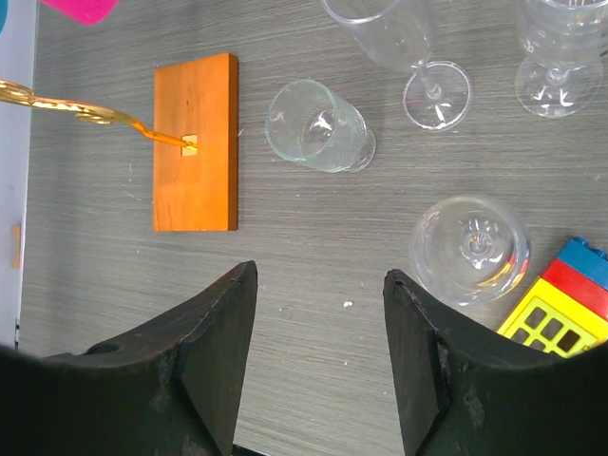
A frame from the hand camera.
the spot at (98, 218)/the spot at (315, 62) farther from lens: spot at (98, 218)
extra camera distance the spot at (104, 254) compared to the spot at (337, 242) (cm): 17.4
the spot at (164, 163) z distance from camera (cm): 53.5
